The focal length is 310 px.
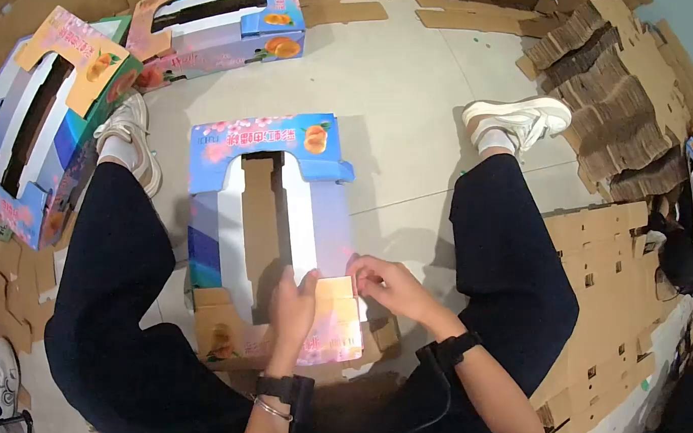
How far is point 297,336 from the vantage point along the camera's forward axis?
373 millimetres

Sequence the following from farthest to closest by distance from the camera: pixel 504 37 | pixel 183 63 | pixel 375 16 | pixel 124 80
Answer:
pixel 504 37
pixel 375 16
pixel 183 63
pixel 124 80

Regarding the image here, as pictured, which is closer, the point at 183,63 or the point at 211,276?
the point at 211,276

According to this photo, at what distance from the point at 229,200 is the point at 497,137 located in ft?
1.72

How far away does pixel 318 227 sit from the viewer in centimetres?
47.5

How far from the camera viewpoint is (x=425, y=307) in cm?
37.6

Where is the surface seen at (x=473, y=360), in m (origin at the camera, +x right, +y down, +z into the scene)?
(0.153, 0.173, 0.324)

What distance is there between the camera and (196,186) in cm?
45.1

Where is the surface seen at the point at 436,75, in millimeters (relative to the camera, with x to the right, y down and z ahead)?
(221, -356, 695)

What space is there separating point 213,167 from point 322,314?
28.2cm

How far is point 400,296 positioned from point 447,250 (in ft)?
0.79

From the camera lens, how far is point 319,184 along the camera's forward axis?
0.48 m

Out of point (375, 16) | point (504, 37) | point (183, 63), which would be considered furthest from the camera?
point (504, 37)

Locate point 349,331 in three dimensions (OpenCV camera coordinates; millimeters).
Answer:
(4, 171, 442)

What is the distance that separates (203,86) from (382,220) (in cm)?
48.6

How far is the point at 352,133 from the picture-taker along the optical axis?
0.62 m

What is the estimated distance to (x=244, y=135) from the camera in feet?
1.56

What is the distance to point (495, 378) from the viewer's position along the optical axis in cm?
30.5

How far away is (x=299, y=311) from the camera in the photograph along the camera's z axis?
38.6 cm

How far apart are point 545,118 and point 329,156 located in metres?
0.46

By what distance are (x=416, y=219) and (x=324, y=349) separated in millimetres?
310

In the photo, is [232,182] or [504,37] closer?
[232,182]

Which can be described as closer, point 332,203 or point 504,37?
point 332,203
